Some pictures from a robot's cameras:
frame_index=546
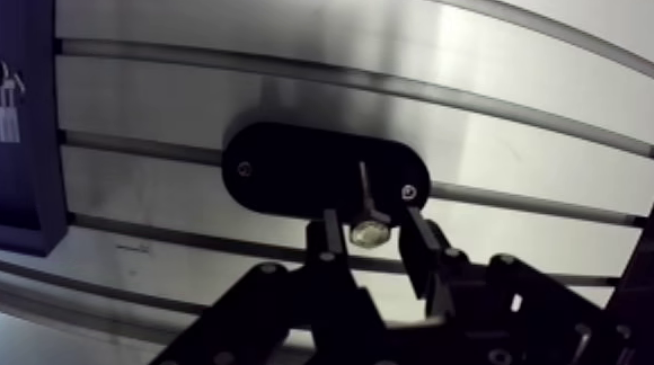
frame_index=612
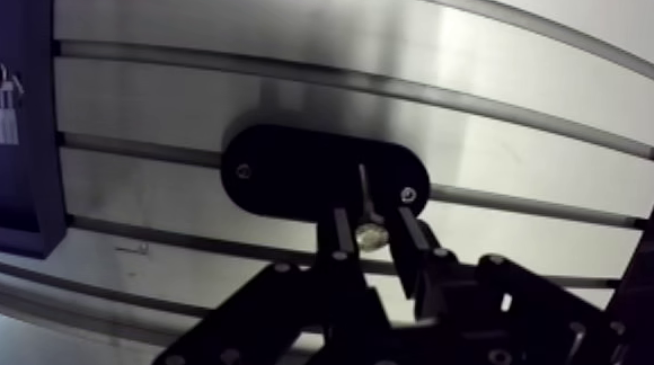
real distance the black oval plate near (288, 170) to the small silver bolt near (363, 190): 3.8 centimeters
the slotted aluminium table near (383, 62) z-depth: 19.7 centimeters
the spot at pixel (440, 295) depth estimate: 11.4 centimeters
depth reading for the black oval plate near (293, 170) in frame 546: 20.6 centimeters
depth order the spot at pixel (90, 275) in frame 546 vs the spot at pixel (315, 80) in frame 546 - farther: The spot at pixel (90, 275) in frame 546
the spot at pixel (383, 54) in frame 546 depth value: 19.7 centimeters
